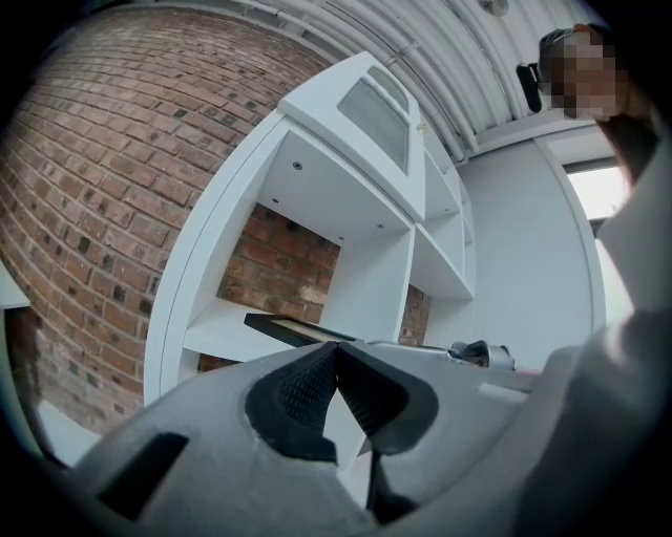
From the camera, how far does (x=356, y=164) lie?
0.199m

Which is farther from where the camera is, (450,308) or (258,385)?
(450,308)

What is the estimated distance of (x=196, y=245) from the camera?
9.9 cm

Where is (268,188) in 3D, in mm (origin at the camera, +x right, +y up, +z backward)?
(-129, 147, -269)

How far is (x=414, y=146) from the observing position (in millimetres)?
302

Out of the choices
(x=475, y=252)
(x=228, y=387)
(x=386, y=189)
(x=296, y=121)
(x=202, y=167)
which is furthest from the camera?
(x=475, y=252)

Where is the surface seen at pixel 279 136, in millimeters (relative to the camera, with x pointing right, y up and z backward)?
(-63, 143, -141)

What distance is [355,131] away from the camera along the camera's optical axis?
0.186m

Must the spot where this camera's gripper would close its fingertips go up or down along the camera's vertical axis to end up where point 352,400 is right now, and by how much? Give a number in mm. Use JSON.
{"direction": "down", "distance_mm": 34}

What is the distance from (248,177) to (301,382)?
0.531 ft

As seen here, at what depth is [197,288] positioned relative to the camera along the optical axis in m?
0.098

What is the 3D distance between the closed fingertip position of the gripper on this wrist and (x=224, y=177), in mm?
168

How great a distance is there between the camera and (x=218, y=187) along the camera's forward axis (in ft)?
0.354

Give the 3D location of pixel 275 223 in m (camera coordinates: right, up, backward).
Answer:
(-0.174, 0.120, -0.430)

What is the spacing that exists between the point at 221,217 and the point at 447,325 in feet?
3.158

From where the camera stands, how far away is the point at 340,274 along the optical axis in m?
0.407

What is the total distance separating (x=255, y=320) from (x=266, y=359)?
0.394 ft

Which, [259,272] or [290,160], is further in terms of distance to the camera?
[259,272]

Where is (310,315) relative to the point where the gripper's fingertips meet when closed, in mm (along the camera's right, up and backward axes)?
(-89, -100, -364)

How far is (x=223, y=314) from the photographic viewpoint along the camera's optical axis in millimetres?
184

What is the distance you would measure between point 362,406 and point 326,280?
445 mm

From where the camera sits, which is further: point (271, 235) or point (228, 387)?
point (271, 235)

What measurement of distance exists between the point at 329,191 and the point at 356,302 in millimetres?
219

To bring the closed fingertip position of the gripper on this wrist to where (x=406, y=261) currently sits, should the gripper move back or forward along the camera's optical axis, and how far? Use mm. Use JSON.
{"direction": "forward", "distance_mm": 151}

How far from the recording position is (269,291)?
1.350ft

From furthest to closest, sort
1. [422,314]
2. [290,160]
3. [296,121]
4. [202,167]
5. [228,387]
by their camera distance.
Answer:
[422,314] → [202,167] → [290,160] → [296,121] → [228,387]

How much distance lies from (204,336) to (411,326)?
3.046ft
